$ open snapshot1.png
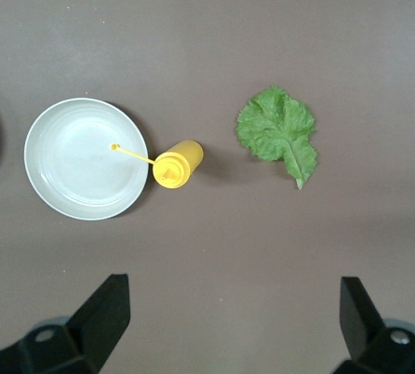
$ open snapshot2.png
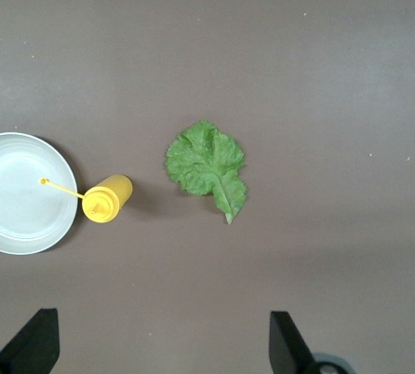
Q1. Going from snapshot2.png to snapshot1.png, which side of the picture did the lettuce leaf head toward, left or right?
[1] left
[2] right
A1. [2]

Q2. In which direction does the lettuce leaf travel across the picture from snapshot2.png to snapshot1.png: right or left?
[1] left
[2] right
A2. [2]

